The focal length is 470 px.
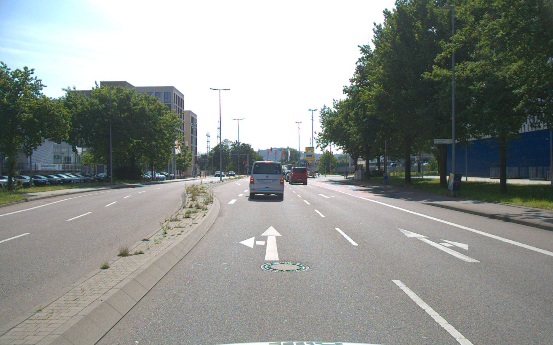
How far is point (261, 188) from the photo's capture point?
24.0m

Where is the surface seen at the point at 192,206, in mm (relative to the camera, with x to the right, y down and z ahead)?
(-3200, 1276, 16813)

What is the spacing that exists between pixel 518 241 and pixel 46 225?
42.6 ft

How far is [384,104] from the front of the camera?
36290 millimetres

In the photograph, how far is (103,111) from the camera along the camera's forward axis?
49974 mm

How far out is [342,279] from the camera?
6.59 m

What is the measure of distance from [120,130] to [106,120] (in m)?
1.86

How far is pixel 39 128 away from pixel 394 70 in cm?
2643

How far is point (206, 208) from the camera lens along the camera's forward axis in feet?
52.9

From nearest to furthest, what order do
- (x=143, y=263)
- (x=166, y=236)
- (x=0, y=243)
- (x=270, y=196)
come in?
(x=143, y=263) → (x=166, y=236) → (x=0, y=243) → (x=270, y=196)

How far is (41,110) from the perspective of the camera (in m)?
35.2

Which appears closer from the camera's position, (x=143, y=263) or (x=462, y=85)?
(x=143, y=263)

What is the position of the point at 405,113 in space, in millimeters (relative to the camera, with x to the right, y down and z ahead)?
(10366, -4446, 38753)

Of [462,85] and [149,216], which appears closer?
[149,216]

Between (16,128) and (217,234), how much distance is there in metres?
28.2

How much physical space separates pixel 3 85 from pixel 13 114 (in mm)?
3613

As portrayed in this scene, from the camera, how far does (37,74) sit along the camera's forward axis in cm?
3500

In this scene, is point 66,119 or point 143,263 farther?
point 66,119

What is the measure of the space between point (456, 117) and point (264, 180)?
12.1 m

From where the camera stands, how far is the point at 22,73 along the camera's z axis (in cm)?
3586

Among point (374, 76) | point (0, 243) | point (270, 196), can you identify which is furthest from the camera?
point (374, 76)

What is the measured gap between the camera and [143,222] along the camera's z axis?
1368 cm

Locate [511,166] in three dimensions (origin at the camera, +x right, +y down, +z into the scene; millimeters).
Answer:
(26826, -424, 54200)
